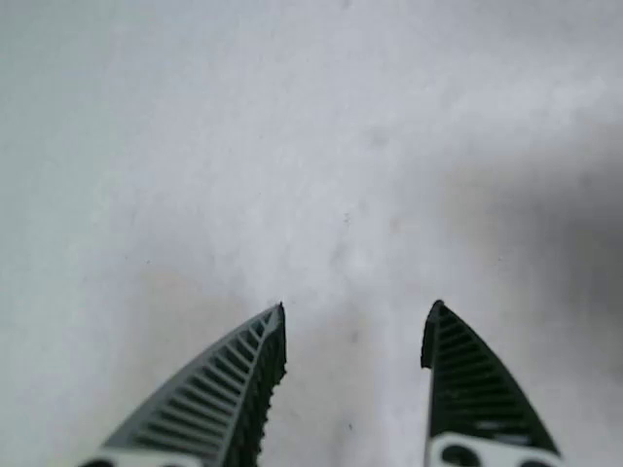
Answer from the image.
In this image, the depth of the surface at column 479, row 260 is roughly 16.6 centimetres.
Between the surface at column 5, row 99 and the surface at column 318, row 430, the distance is 29.0 centimetres.
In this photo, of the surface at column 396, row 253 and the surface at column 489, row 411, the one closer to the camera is the surface at column 489, row 411.
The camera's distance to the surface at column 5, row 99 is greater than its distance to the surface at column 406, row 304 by 12.1 centimetres.
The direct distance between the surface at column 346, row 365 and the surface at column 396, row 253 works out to 4.8 centimetres.
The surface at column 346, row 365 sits 16.8 centimetres from the camera.
